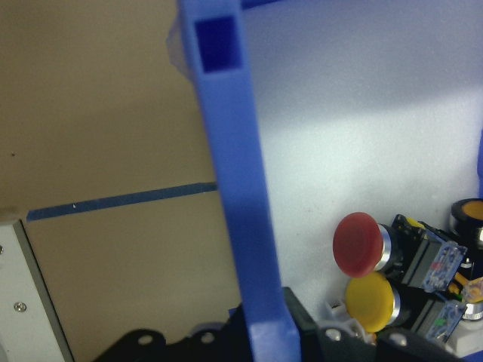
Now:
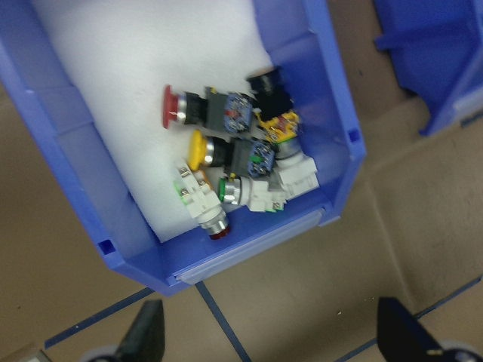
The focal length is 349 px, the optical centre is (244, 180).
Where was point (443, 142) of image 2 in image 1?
out of view
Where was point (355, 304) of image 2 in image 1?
hidden
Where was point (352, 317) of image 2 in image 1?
hidden
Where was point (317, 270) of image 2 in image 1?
hidden
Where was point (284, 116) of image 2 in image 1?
out of view
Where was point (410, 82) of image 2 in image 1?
out of view
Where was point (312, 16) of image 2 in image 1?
out of view
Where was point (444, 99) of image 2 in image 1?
out of view
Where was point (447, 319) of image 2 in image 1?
out of view
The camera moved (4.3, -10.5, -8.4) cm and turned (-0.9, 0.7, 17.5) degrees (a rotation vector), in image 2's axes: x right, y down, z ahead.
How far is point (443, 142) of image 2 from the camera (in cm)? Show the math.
Match in image 1: out of view, so can't triangulate
Estimated depth ~ 42.9 cm
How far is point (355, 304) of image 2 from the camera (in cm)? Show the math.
Match in image 1: hidden, so can't triangulate
Estimated depth ~ 46.4 cm
